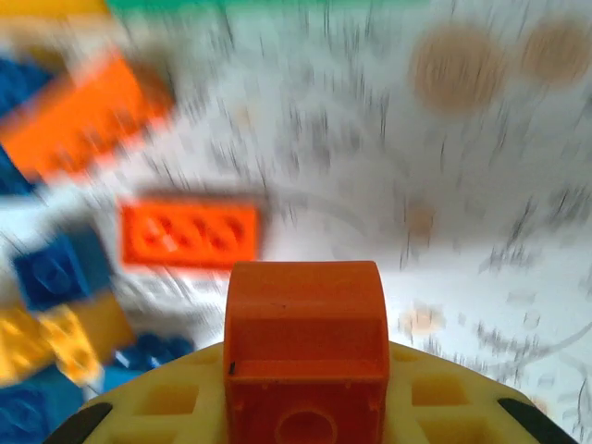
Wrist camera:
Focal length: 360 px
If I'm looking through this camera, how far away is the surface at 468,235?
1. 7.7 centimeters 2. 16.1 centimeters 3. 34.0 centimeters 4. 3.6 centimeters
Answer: 2.
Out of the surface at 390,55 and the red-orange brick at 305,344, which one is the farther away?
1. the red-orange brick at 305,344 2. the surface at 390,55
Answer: 2.
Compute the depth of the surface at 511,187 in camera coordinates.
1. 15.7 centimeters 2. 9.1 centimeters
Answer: 1.
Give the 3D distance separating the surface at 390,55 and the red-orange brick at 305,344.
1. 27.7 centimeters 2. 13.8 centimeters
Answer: 2.
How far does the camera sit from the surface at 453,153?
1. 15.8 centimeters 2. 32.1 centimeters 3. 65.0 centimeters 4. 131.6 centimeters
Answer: 1.
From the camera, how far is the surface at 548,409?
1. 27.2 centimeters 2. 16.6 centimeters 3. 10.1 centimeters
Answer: 2.
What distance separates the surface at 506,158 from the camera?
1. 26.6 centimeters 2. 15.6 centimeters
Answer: 2.
